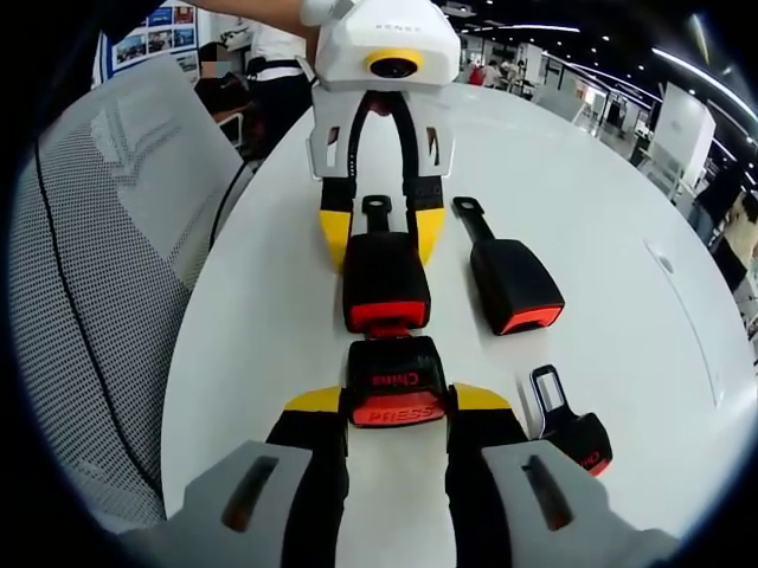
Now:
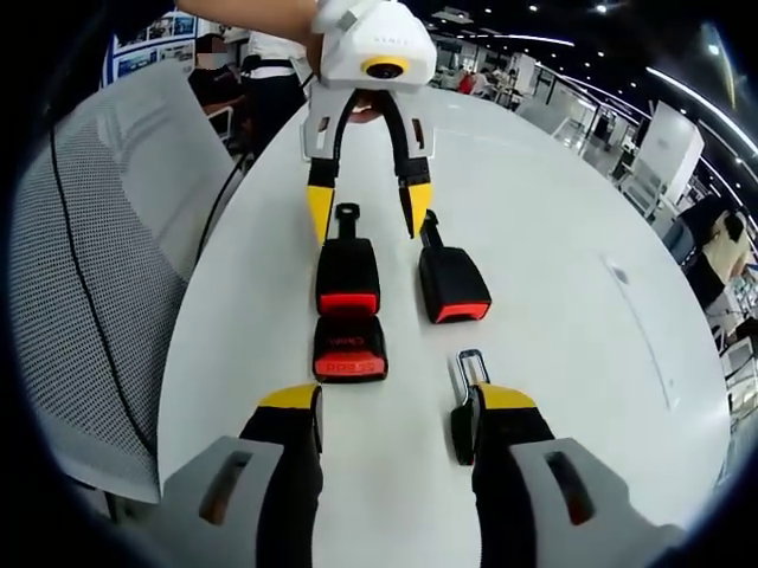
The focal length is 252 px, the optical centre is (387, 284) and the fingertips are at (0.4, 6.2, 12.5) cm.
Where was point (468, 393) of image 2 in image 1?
[545, 420]
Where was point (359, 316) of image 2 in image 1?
[404, 335]
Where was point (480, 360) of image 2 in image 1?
[555, 378]
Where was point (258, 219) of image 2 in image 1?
[270, 221]
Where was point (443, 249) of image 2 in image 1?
[498, 241]
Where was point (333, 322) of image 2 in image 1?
[371, 346]
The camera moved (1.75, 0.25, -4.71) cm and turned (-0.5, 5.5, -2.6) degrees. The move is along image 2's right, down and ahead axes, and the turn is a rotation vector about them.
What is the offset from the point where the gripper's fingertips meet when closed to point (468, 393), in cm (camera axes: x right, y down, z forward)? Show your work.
Same point in image 1: (545, 420)
Lens distortion: too large to triangulate
Estimated depth ~ 17.0 cm
Right of the camera ~ 6.1 cm
Down from the camera ~ 8.2 cm
From the fingertips = (right, down, depth) - fingertips = (6.1, 8.2, 17.0) - (0.4, 6.2, 12.5) = (5.7, 2.0, 4.5) cm
Between the fingers? no
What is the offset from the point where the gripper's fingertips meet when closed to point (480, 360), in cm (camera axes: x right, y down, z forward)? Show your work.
Same point in image 1: (555, 378)
Lens distortion: too large to triangulate
Estimated depth ~ 18.6 cm
Right of the camera ~ 7.4 cm
Down from the camera ~ 6.1 cm
From the fingertips = (right, down, depth) - fingertips = (7.4, 6.1, 18.6) - (0.4, 6.2, 12.5) = (7.0, -0.1, 6.1) cm
Between the fingers? no
